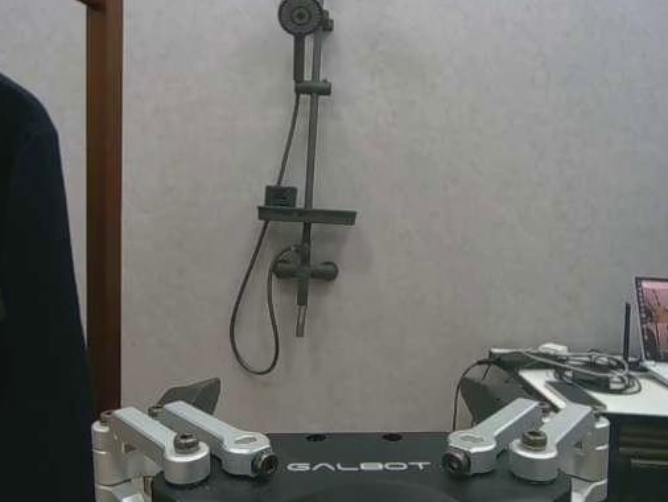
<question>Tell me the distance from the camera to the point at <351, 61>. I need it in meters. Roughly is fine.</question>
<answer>1.6m.</answer>
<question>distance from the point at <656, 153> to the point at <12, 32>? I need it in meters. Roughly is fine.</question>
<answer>2.0m.</answer>
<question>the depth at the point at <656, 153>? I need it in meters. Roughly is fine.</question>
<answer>1.6m.</answer>
